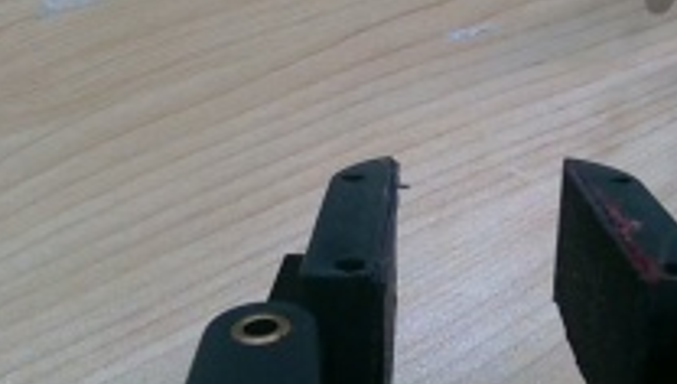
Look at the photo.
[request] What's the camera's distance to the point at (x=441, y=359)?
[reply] Roughly 14.4 cm.
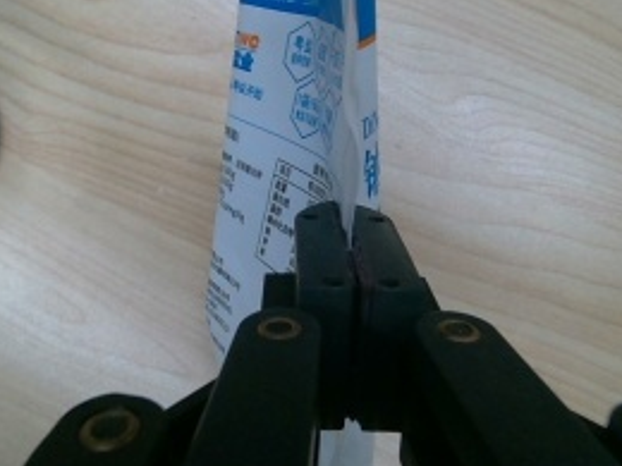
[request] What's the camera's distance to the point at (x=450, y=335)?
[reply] Roughly 7.4 cm.
